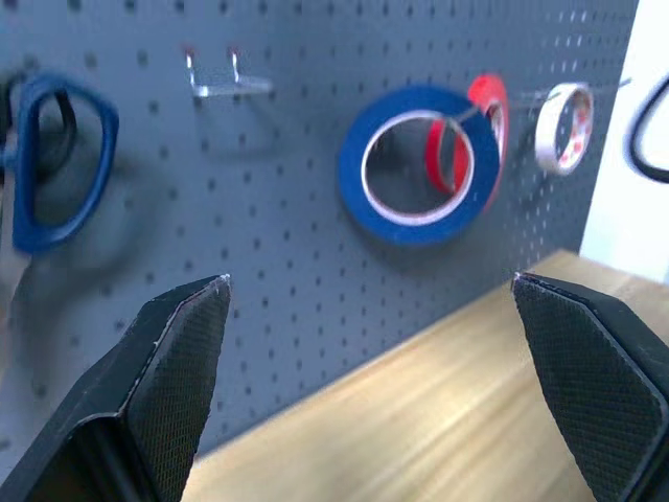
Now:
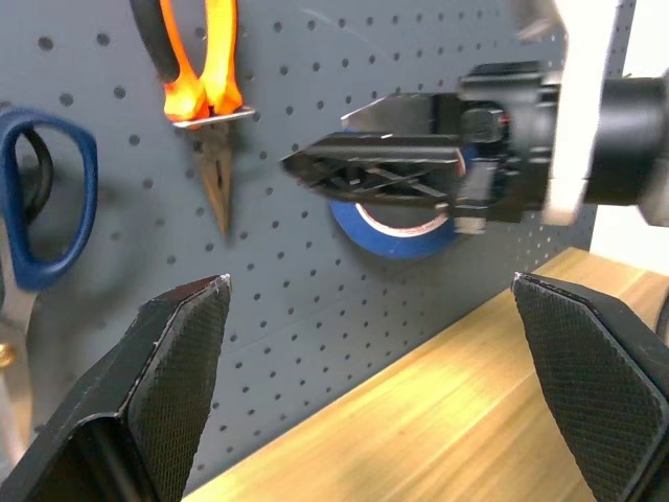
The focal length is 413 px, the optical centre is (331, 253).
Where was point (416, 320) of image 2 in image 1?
[411, 311]
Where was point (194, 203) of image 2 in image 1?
[207, 175]
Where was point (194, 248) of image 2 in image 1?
[203, 220]
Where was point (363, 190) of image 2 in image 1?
moved
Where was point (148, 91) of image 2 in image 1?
[171, 58]
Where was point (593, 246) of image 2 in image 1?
[582, 249]
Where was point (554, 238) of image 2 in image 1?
[546, 240]
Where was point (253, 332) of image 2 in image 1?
[255, 310]
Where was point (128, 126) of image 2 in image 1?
[149, 92]
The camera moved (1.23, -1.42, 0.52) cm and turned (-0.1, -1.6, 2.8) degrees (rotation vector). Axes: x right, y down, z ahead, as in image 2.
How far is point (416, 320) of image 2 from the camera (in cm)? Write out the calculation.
Same point in image 1: (411, 311)
Lens distortion: small
Without the rotation = (411, 311) rotated by (0.1, 1.6, -2.8) degrees = (426, 306)
Shift in y = 306 - 320 = -14 px
Pixels from centre = 306 - 253 = 53 px
Depth = (focal length × move down - pixels from centre × move ahead) / shift = (413 × (-1.42) - 53 × 0.52) / (-14) = (-586.46 - 27.56) / (-14) = -614.02 / (-14) = 43.9 cm
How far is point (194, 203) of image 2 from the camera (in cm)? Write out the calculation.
Same point in image 1: (207, 175)
Lens distortion: small
Without the rotation = (207, 175) rotated by (0.1, 1.6, -2.8) degrees = (216, 181)
Shift in x = 216 - 194 = 22 px
Pixels from centre = 216 - 331 = -115 px
Depth = (focal length × move right - pixels from centre × move ahead) / shift = (413 × 1.23 - (-115) × 0.52) / 22 = (507.99 - (-59.8)) / 22 = 567.79 / 22 = 25.8 cm
